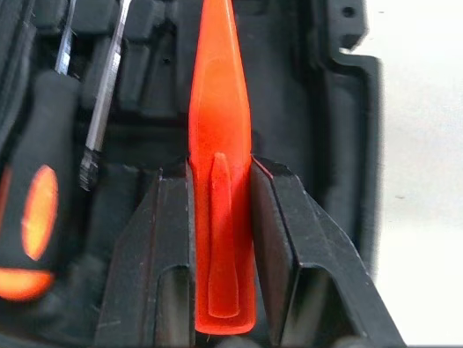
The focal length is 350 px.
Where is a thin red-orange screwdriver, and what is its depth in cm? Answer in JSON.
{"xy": [217, 94], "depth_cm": 9.2}
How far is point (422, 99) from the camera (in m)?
0.14
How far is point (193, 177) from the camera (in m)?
0.09
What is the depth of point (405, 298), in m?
0.12
